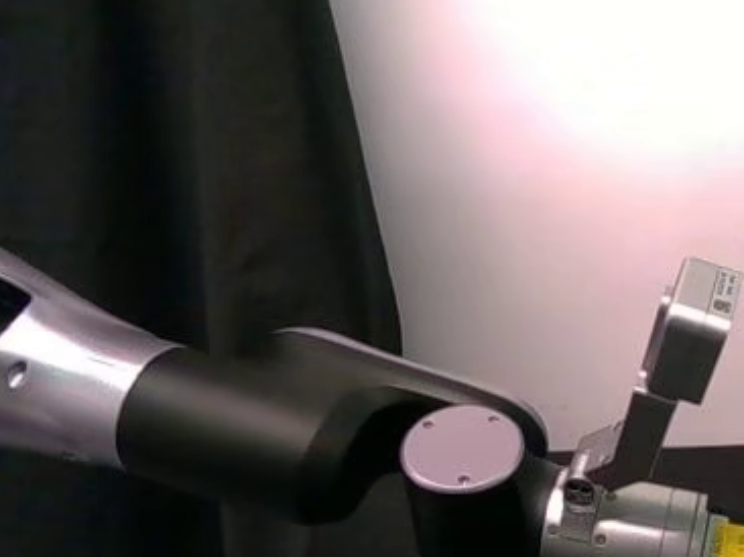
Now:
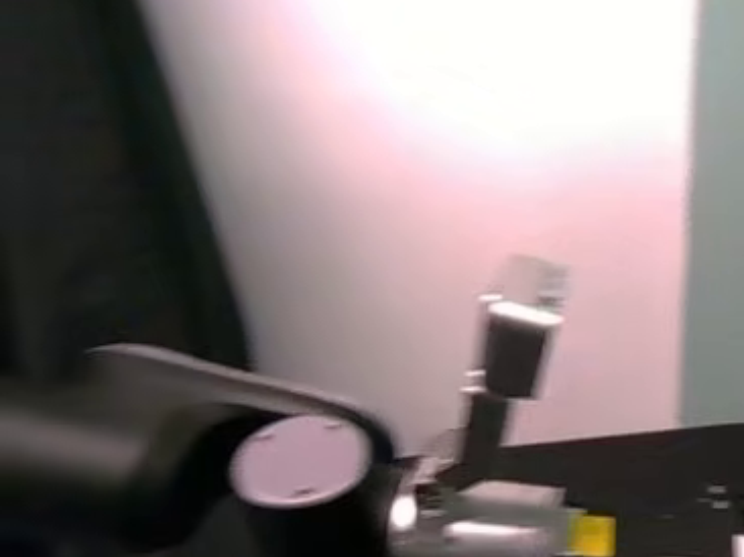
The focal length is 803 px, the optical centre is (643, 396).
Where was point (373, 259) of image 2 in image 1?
[518, 257]
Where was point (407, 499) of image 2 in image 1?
[559, 493]
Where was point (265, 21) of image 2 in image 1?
[435, 28]
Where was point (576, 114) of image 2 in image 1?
[724, 121]
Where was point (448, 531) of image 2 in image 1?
[598, 528]
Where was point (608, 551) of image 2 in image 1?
out of view
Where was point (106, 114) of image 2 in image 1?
[293, 115]
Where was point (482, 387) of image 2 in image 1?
[643, 388]
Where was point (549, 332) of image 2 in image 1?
[725, 337]
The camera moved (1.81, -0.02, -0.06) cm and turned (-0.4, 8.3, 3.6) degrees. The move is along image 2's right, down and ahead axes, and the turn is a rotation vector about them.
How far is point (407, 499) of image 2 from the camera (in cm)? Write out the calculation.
Same point in image 1: (559, 493)
Lens distortion: small
Corrected for the turn = (559, 493) rotated by (0.4, -8.3, -3.6) degrees = (445, 499)
Parallax in x = 445 - 407 = 38 px
Pixels from centre = 445 - 643 = -198 px
Depth = (focal length × move right - pixels from centre × move ahead) / parallax = (803 × 1.81 - (-198) × (-0.06)) / 38 = (1453.43 - 11.88) / 38 = 1441.55 / 38 = 37.9 cm
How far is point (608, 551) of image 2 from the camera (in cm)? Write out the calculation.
Same point in image 1: out of view, so can't triangulate
Depth by eye ≈ 38.6 cm
